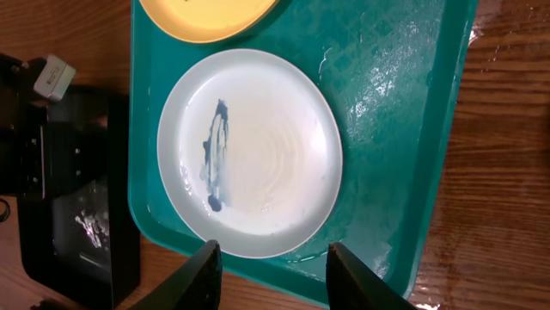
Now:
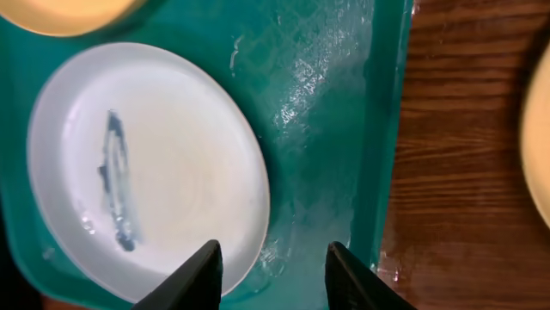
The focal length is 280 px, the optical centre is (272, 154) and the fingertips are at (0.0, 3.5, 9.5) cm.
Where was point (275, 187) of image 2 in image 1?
[346, 167]
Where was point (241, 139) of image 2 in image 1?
[323, 126]
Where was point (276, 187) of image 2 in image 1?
[346, 167]
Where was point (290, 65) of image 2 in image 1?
[366, 71]
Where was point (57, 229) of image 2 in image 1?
[167, 187]
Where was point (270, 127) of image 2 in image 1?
[345, 119]
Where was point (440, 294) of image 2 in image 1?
[480, 272]
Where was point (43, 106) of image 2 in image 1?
[174, 93]
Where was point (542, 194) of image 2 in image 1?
out of view
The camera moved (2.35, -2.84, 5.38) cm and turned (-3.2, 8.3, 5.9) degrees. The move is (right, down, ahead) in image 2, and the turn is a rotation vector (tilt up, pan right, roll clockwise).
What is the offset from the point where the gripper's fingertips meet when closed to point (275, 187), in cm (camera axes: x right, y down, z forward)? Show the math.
Match in image 1: (346, 167)
Lens distortion: small
With the camera's turn undone = (346, 167) rotated by (3.2, -8.3, -5.9) degrees = (304, 146)
Disparity in y = 146 - 187 = -41 px
Pixels from centre = 146 - 154 = -8 px
Depth = (focal length × move down - pixels from centre × move ahead) / disparity = (280 × (-2.84) - (-8) × 5.38) / (-41) = (-795.2 - (-43.04)) / (-41) = -752.16 / (-41) = 18.3 cm
Right of the camera = (x - centre x) × depth / focal length = (275 - 272) × 18.3 / 280 = 0.2 cm
Down from the camera = (y - centre y) × depth / focal length = (187 - 154) × 18.3 / 280 = 2.2 cm
From the fingertips = (right, down, depth) - fingertips = (0.2, 2.2, 18.3) - (0.0, 3.5, 9.5) = (0.2, -1.3, 8.8) cm
Would the fingertips close on that exact spot? no
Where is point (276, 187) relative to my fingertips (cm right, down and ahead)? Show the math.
Match in image 1: (346, 167)
Lens distortion: small
With the camera's turn undone = (346, 167) rotated by (3.2, -8.3, -5.9) degrees = (304, 146)
Disparity in y = 146 - 187 = -41 px
Pixels from centre = 146 - 154 = -8 px
Depth = (focal length × move down - pixels from centre × move ahead) / disparity = (280 × (-2.84) - (-8) × 5.38) / (-41) = (-795.2 - (-43.04)) / (-41) = -752.16 / (-41) = 18.3 cm
Right of the camera = (x - centre x) × depth / focal length = (276 - 272) × 18.3 / 280 = 0.3 cm
Down from the camera = (y - centre y) × depth / focal length = (187 - 154) × 18.3 / 280 = 2.2 cm
From the fingertips = (right, down, depth) - fingertips = (0.3, 2.2, 18.3) - (0.0, 3.5, 9.5) = (0.3, -1.3, 8.8) cm
Would the fingertips close on that exact spot? no
